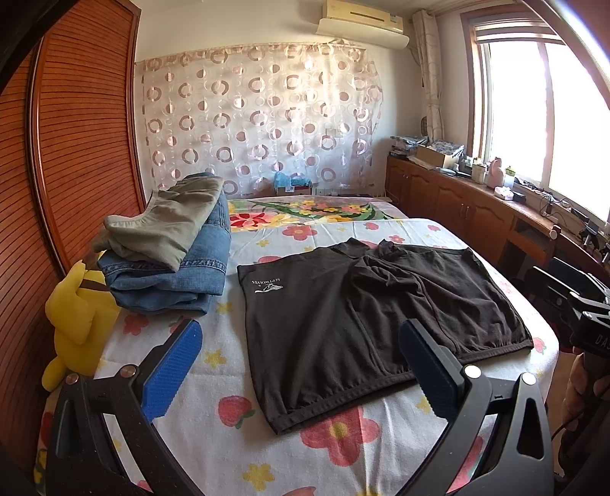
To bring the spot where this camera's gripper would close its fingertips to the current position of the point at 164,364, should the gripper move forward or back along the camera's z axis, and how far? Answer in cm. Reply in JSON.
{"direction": "back", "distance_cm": 5.9}

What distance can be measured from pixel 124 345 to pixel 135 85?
7.646 ft

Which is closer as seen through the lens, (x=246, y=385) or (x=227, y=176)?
(x=246, y=385)

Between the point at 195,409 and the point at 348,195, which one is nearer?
the point at 195,409

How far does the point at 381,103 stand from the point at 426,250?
2.019m

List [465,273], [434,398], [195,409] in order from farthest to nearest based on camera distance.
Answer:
[465,273] → [195,409] → [434,398]

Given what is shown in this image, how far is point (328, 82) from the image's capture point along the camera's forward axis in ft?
5.377

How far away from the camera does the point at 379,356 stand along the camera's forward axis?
23.0 cm

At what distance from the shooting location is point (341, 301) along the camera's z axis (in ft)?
0.997

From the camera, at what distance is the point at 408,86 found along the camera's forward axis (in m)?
1.671

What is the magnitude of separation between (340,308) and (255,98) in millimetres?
2006

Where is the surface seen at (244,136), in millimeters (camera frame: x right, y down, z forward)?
(-467, -1042, 1821)

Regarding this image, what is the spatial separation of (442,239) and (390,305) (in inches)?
11.17

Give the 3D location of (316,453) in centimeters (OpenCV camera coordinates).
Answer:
(1.5, 16.5, 14.7)

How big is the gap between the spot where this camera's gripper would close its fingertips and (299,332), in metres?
0.141

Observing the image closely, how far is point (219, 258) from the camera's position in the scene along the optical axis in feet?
0.983

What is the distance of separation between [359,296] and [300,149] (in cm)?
194.4

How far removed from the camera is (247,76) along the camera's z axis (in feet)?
5.011

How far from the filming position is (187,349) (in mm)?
93

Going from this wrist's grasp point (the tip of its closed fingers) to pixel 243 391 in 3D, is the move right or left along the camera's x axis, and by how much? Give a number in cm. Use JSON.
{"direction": "left", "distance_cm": 5.4}

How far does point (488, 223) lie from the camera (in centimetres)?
108.4

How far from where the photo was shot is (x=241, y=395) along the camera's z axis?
0.195 m

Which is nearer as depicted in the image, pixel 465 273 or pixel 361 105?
pixel 465 273

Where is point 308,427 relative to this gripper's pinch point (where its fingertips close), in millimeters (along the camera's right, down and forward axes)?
(9, 115, 38)

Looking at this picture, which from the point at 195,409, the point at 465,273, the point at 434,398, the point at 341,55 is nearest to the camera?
the point at 434,398

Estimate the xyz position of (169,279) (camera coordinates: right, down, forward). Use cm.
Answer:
(-14.8, 2.6, 24.1)

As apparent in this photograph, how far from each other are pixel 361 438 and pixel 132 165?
1.355 m
